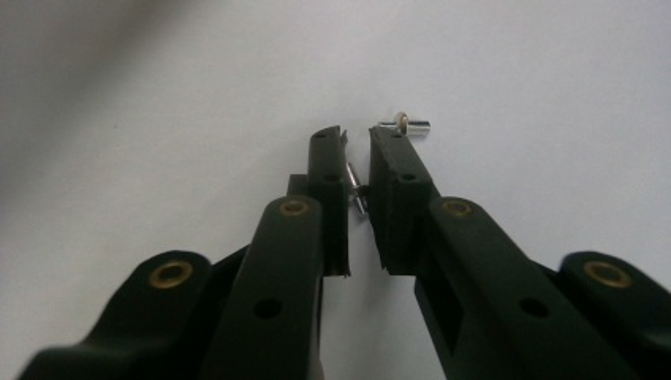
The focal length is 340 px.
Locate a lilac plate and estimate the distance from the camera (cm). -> not found
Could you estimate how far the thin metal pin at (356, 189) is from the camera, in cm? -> 10.2 cm
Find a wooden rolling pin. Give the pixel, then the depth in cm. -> not found
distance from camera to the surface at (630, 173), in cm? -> 11.9 cm
